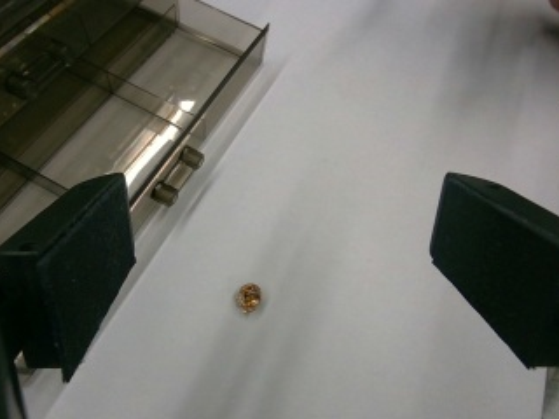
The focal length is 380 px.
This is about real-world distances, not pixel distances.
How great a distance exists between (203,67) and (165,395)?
0.197 metres

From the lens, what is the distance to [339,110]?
9.95 inches

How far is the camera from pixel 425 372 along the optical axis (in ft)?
0.607

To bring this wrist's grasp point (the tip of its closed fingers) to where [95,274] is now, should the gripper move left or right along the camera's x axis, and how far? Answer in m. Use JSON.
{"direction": "left", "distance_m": 0.042}

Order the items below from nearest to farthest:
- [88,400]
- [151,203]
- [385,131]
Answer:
[88,400]
[151,203]
[385,131]

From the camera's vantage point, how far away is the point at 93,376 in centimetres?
16.1

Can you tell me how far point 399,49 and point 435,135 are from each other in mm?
79

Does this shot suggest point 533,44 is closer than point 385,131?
No

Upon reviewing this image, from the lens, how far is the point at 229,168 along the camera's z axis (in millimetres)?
220

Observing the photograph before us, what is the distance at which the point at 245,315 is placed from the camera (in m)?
0.184

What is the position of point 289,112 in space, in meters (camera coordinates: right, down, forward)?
(0.006, -0.063, 0.246)

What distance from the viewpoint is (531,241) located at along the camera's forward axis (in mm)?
76

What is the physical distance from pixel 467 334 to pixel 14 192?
24.3 cm

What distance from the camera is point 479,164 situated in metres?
0.250

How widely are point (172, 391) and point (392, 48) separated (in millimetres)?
271

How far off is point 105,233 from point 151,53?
0.201 metres

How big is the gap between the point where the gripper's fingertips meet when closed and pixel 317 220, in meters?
0.103

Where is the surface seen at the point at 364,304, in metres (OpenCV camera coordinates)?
(0.043, 0.048, 0.196)

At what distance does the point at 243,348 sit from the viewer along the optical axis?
6.97 inches

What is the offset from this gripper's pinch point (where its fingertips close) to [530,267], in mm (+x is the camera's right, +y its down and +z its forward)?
(46, 9, -35)

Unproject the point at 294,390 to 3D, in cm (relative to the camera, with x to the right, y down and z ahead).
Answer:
(0.7, 8.2, 17.2)

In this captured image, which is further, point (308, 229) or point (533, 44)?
point (533, 44)

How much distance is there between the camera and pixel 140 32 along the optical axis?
230 millimetres

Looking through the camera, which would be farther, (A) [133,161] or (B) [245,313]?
(A) [133,161]

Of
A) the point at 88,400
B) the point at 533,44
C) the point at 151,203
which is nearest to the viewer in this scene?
the point at 88,400

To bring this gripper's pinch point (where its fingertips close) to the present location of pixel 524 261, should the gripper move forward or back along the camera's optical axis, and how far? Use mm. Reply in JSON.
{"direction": "back", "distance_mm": 34}

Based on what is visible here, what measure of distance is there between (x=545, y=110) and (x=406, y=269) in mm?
176
